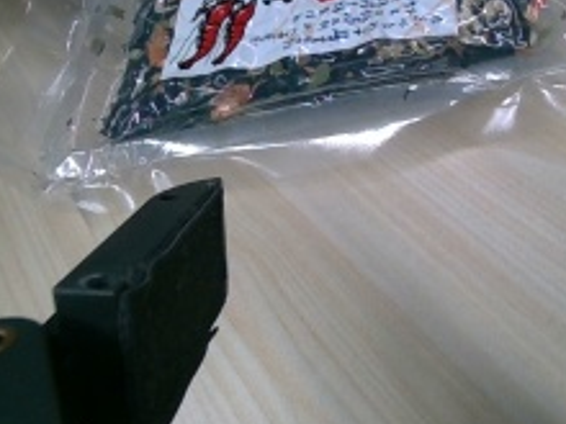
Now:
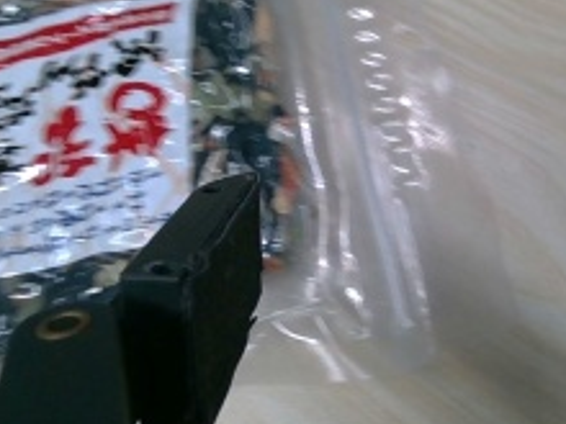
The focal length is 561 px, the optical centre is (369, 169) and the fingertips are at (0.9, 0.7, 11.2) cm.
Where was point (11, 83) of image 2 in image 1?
out of view
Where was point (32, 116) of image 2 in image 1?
out of view
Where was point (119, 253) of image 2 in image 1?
[395, 39]
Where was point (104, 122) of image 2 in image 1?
out of view
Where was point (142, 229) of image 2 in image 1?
[415, 26]
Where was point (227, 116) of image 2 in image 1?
out of view
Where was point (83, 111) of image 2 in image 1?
out of view
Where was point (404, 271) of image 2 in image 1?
out of view
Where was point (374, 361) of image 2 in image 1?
out of view
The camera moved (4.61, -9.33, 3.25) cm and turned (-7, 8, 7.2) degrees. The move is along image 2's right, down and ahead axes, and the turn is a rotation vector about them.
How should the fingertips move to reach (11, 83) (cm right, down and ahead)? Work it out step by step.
Match in image 1: out of view, so can't triangulate
Estimated depth: about 19.5 cm
Right of the camera: about -12.6 cm
Down from the camera: about -3.0 cm
Offset = (right, down, depth) - fingertips = (-12.6, -3.0, 19.5) - (0.9, 0.7, 11.2) = (-13.5, -3.7, 8.3) cm
Between the fingers? no
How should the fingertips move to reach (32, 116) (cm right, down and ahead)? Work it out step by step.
Match in image 1: out of view, so can't triangulate
Estimated depth: about 18.4 cm
Right of the camera: about -11.2 cm
Down from the camera: about -1.7 cm
Offset = (right, down, depth) - fingertips = (-11.2, -1.7, 18.4) - (0.9, 0.7, 11.2) = (-12.1, -2.4, 7.2) cm
Between the fingers? no
